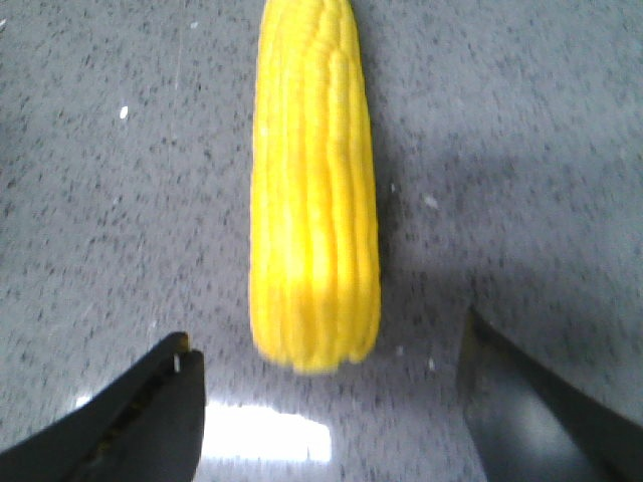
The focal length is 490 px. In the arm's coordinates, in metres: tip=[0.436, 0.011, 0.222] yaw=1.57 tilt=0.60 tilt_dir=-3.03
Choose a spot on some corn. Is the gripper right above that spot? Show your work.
Corn: at (313, 286)
Spot straight below the gripper: (344, 358)
Error right in the image ~ -0.010 m
Error up in the image ~ 0.025 m
Image right, in the arm's axes = (cos(yaw), sin(yaw)) = (cos(1.57), sin(1.57)) = (0.001, 1.000)
Image up, in the arm's axes = (-sin(yaw), cos(yaw)) = (-1.000, 0.001)
Move = error right * image right + error up * image up = -0.010 * (0.001, 1.000) + 0.025 * (-1.000, 0.001) = (-0.025, -0.010) m
Goal = tip + move = (0.436, 0.011) + (-0.025, -0.010) = (0.411, 0.001) m
Length of the move = sqrt((-0.025)**2 + (-0.010)**2) = 0.027 m
Lined up (within 0.02 m)? 0.027 >= 0.02, so no
